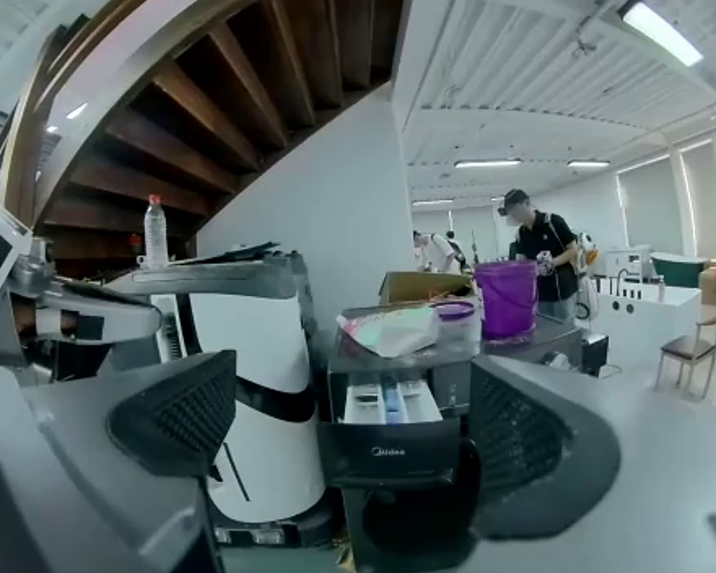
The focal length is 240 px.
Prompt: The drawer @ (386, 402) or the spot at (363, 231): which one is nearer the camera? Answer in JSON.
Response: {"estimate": "drawer @ (386, 402)"}

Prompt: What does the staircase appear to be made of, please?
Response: The staircase appears to be made of dark wood.

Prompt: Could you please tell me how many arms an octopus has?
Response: Eight arms.

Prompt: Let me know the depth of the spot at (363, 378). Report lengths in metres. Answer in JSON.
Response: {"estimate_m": 0.49}

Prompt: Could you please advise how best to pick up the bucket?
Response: Lift it by its handle.

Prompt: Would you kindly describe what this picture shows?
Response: A dark gripper faces a Midea appliance with its drawer pulled out and a purple bucket on top, in a bright room with a curved staircase and people in the background.

